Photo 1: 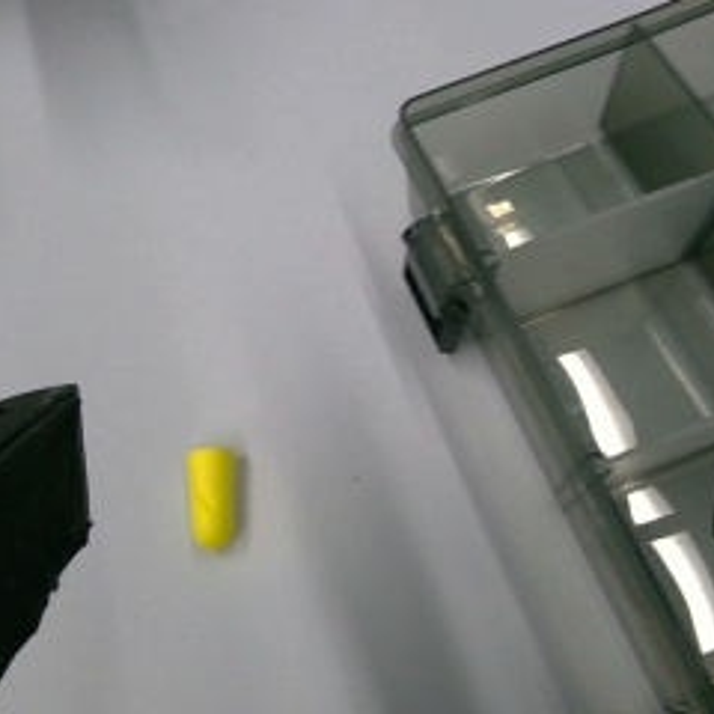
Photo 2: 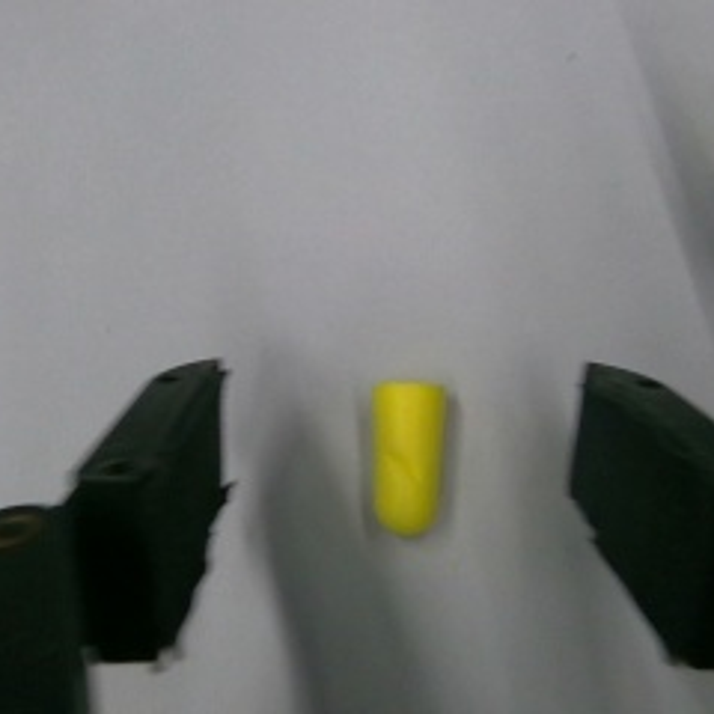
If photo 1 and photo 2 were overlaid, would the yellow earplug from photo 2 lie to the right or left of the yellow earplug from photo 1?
right
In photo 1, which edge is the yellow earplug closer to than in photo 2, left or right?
left
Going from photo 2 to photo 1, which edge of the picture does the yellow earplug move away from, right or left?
right
